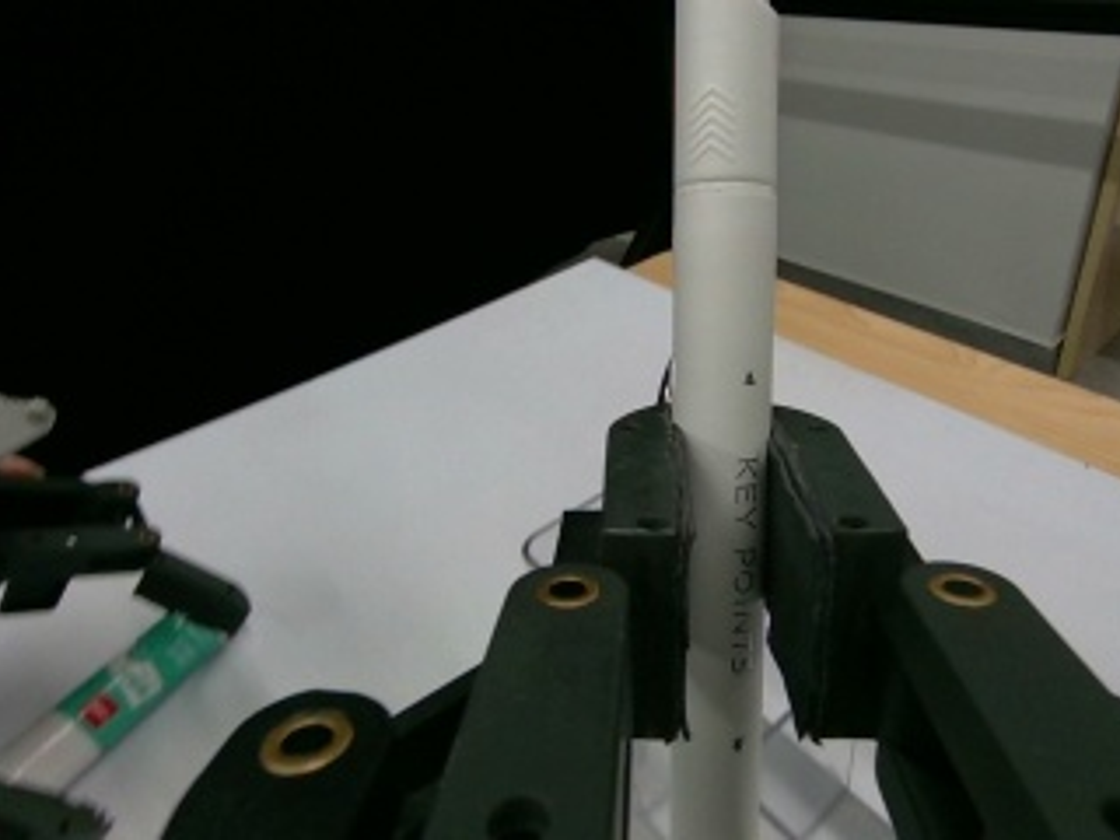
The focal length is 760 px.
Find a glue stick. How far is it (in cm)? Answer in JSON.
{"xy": [75, 733], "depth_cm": 28.5}
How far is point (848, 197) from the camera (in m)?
1.626
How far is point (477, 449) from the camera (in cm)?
43.9
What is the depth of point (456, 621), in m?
0.337
